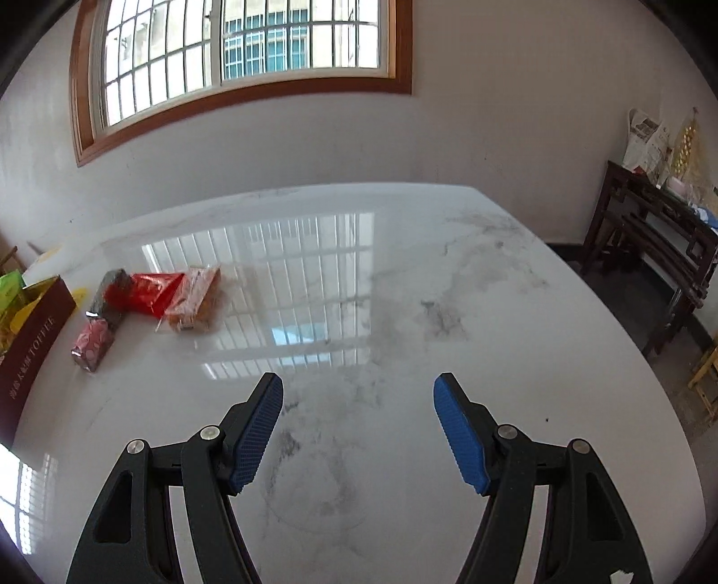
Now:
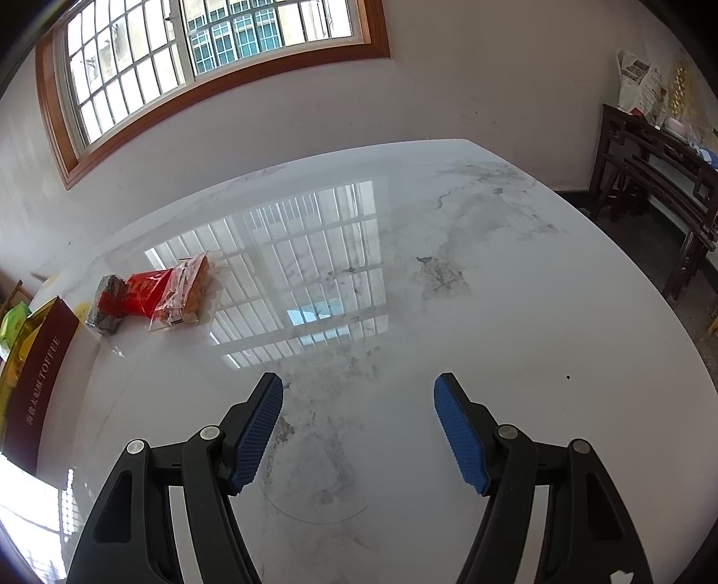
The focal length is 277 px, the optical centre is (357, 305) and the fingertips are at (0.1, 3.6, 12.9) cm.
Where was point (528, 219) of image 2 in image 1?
[525, 274]
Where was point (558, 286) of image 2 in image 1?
[545, 340]
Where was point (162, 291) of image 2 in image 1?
[171, 295]
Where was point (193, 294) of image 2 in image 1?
[204, 304]
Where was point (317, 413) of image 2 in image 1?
[323, 433]
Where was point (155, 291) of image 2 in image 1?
[164, 294]
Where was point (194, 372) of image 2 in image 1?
[199, 379]
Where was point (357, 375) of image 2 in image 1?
[362, 402]
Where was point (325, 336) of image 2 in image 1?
[331, 361]
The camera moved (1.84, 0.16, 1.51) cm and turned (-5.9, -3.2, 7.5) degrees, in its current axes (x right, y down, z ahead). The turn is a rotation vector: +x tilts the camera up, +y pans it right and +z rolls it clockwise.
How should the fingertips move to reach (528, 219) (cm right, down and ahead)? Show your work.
Match in image 1: (525, 274)
Lens distortion: too large to triangulate
Depth by eye ≈ 23.3 cm
Right of the camera ≈ 17.4 cm
Down from the camera ≈ -8.7 cm
Offset = (right, down, depth) - fingertips = (17.4, -8.7, 23.3) - (0.1, 3.6, 12.9) = (17.3, -12.3, 10.4) cm
Is that point where the fingertips would close? no
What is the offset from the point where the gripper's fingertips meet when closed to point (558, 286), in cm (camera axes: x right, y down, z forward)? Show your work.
Match in image 1: (545, 340)
Lens distortion: noticeable, but triangulation still works here
Corrected for the turn = (545, 340) rotated by (5.9, 3.2, -7.5) degrees = (569, 285)
Shift in x = 569 - 558 = 11 px
Pixels from centre = 569 - 357 = 212 px
Depth = (focal length * move right - pixels from centre * move ahead) / shift = (277 * 1.84 - 212 * 1.51) / 11 = (509.68 - 320.12) / 11 = 189.56 / 11 = 17.2 cm
Right of the camera ≈ 15.4 cm
Down from the camera ≈ -1.4 cm
Offset = (right, down, depth) - fingertips = (15.4, -1.4, 17.2) - (0.1, 3.6, 12.9) = (15.3, -5.0, 4.3) cm
Is that point where the fingertips would close? no
